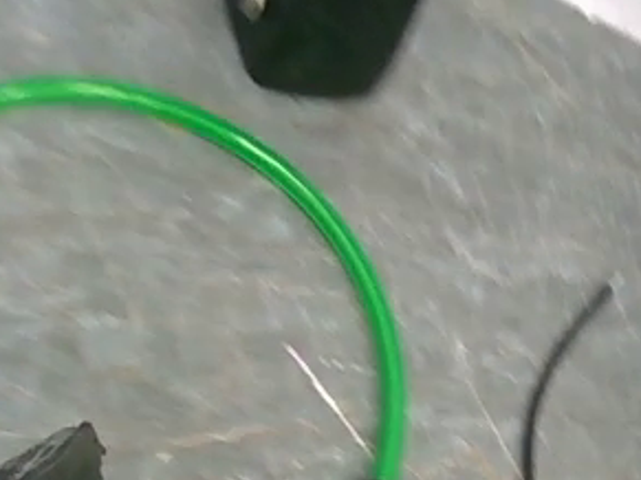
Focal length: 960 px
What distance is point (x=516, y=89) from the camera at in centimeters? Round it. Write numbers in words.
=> sixty-five centimetres
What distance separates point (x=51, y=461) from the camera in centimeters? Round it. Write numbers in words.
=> thirteen centimetres
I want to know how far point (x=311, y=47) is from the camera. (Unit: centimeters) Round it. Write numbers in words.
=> fifty-three centimetres
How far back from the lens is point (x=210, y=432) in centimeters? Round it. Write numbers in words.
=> forty-three centimetres
